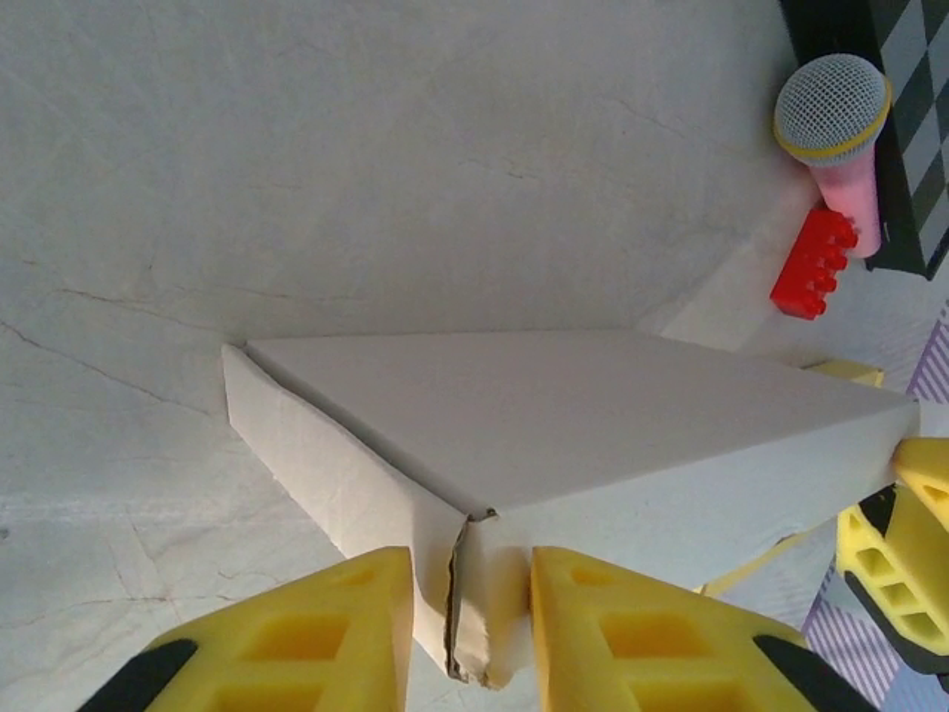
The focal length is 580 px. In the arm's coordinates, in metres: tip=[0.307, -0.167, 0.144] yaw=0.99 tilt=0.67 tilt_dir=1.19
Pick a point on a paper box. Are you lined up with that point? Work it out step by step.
Paper box: pixel (663, 459)
Spot straight below the gripper: (470, 578)
Error right in the image ≈ 0.047 m
Error up in the image ≈ 0.006 m
Image right, in the arm's axes = (cos(yaw), sin(yaw)) = (cos(0.99), sin(0.99)) = (0.549, 0.836)
Image up, in the arm's axes = (-sin(yaw), cos(yaw)) = (-0.836, 0.549)
Move = error right × image right + error up × image up = 0.047 × (0.549, 0.836) + 0.006 × (-0.836, 0.549) = (0.021, 0.043) m
Goal = tip + move = (0.307, -0.167) + (0.021, 0.043) = (0.328, -0.124) m
Distance to move = √(0.021² + 0.043²) = 0.048 m
Lined up (within 0.02 m)? 0.048 ≥ 0.02, so no
